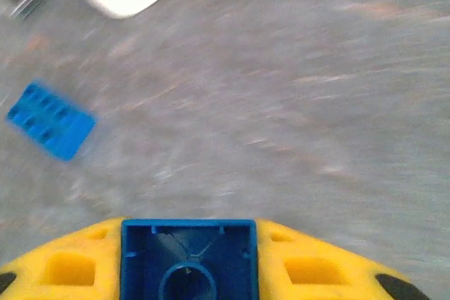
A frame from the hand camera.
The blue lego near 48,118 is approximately 0.03 metres in width.
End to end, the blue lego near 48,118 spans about 0.05 metres.
